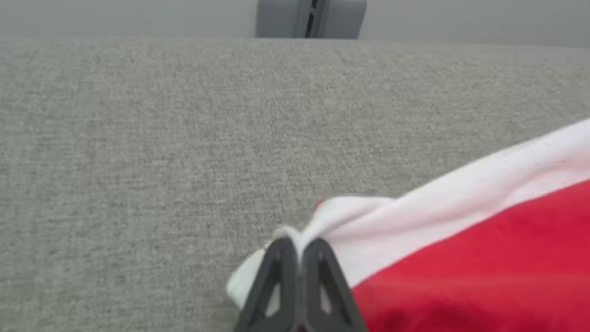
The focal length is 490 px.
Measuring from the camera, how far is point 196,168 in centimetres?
15.4

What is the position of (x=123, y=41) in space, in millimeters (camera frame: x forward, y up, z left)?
(206, 51, 71)

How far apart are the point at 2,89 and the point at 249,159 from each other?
90 millimetres

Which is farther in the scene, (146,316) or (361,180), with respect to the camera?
(361,180)

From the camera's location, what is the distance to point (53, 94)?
17.3 centimetres

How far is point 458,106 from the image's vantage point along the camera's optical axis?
0.200 metres

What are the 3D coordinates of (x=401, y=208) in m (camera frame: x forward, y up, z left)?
(0.142, -0.013, -0.032)

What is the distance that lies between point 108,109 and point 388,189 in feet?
0.324

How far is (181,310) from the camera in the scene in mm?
118

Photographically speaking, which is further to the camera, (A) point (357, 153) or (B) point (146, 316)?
(A) point (357, 153)

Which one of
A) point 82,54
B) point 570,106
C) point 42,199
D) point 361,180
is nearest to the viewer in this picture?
point 42,199

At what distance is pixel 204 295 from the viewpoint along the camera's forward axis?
0.122m

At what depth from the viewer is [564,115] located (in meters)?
0.207

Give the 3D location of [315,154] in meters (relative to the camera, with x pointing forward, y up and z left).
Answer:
(0.166, 0.004, -0.007)

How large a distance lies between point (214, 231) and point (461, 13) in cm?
47.9

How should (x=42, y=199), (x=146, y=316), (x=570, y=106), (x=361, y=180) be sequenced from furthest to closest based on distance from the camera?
1. (x=570, y=106)
2. (x=361, y=180)
3. (x=42, y=199)
4. (x=146, y=316)

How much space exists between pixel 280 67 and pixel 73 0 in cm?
33.8

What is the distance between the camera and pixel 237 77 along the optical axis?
0.637 feet

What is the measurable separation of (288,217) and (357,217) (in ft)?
0.068

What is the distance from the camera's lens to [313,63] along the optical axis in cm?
21.0

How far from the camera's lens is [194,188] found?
0.147 meters

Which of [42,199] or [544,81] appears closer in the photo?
[42,199]

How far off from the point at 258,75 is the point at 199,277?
97 mm
